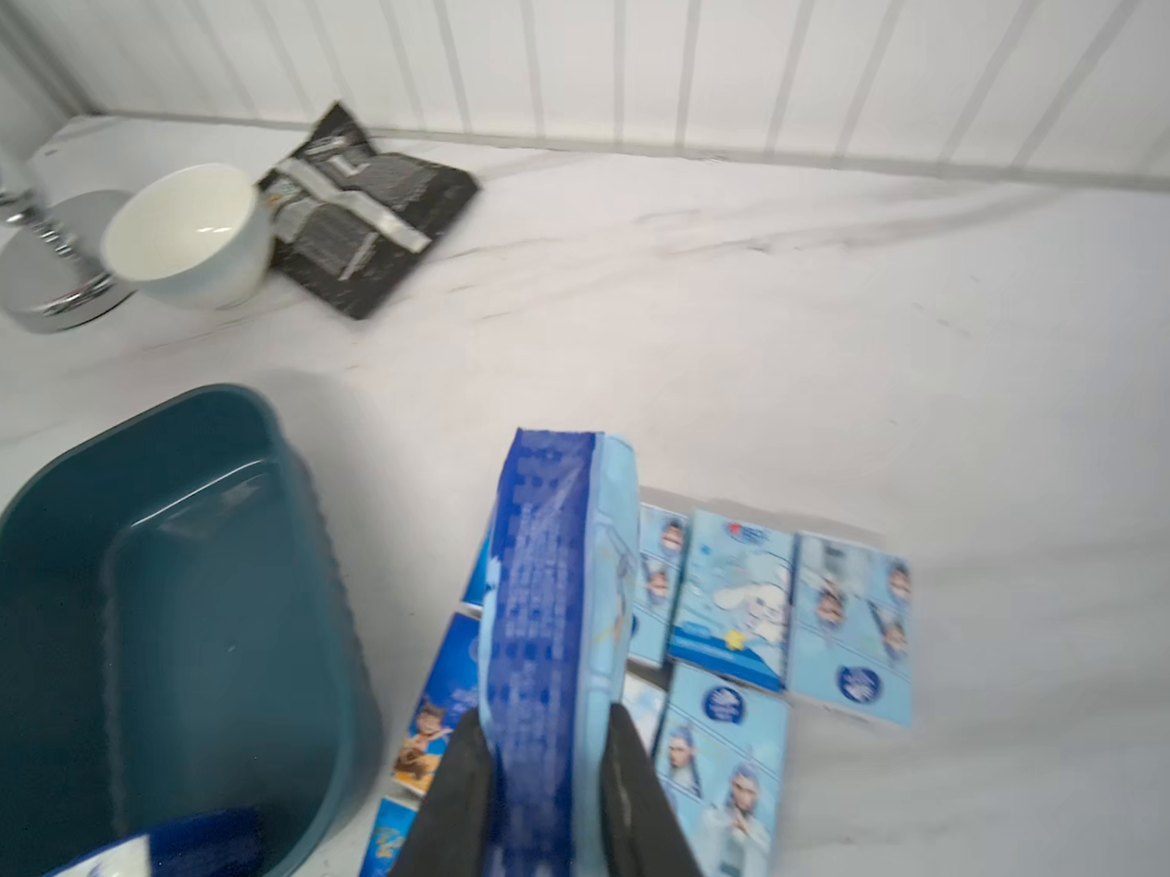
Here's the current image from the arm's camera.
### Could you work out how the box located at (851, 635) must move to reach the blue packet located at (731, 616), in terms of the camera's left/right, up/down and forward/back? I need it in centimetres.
left 5.2, then up 0.5, then forward 1.0

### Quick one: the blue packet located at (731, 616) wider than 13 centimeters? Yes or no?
no

